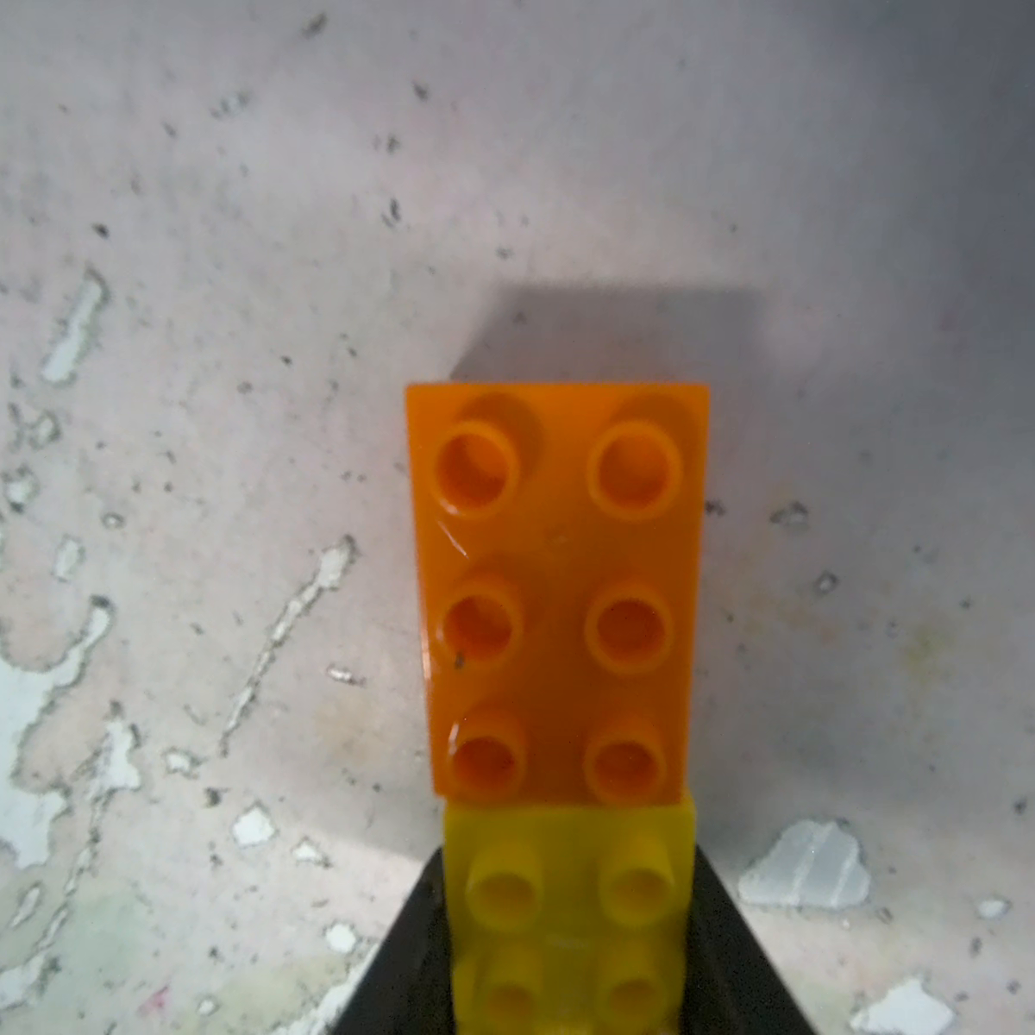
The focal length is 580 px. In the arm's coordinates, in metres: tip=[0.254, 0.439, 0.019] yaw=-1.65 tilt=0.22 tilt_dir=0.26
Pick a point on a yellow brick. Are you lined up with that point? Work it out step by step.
Yellow brick: at (567, 895)
Spot straight below the gripper: (557, 867)
Gap right in the image: about 0.002 m
Gap up in the image: about 0.012 m (measured parallel to the ground, though from here the point appears below the landing spot)
Image right, in the arm's axes = (cos(yaw), sin(yaw)) = (cos(-1.65), sin(-1.65)) = (-0.079, -0.997)
Image up, in the arm's axes = (-sin(yaw), cos(yaw)) = (0.997, -0.079)
Move = gap right * image right + gap up * image up = 0.002 * (-0.079, -0.997) + 0.012 * (0.997, -0.079) = (0.012, -0.003) m
Goal = tip + move = (0.254, 0.439) + (0.012, -0.003) = (0.266, 0.436) m
Distance to move = sqrt(0.012^2 + (-0.003)^2) = 0.012 m
Lined up (within 0.02 m)? 0.012 < 0.02, so yes
